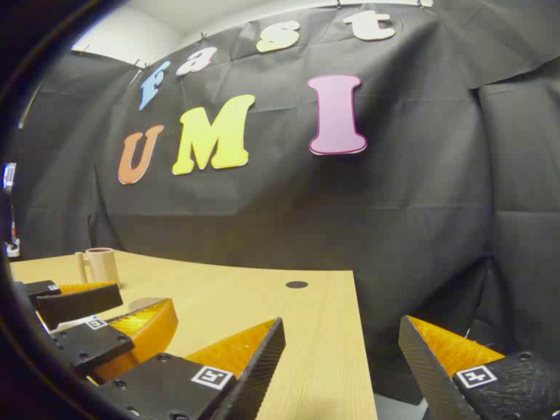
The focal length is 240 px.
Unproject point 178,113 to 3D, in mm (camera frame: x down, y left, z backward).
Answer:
(-482, 493, -905)

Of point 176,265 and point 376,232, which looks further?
point 176,265

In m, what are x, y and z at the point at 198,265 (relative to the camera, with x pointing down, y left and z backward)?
(0.206, 0.293, -0.755)

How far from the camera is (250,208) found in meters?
0.728

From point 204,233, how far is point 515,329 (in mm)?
1000

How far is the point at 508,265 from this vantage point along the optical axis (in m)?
0.360

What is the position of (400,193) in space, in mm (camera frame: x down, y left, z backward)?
(-56, -331, -584)

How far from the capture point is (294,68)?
739 mm

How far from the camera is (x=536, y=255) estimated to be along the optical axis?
0.269 metres

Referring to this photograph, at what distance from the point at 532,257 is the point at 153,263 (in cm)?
109.9

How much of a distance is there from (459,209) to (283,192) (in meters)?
0.516

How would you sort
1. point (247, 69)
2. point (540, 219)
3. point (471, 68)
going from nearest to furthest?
point (540, 219), point (471, 68), point (247, 69)

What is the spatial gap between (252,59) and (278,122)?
445 mm

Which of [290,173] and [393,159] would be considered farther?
[290,173]

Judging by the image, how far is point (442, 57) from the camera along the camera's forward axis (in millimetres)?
509

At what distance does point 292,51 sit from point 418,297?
112.4 cm

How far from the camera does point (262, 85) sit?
0.771 metres

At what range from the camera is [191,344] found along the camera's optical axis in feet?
0.789

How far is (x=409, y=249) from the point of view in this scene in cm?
56.1

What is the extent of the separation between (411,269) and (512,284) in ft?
0.993

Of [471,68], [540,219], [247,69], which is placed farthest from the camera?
[247,69]

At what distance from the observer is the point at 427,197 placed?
0.547m

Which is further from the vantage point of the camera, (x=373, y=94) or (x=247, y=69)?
(x=247, y=69)
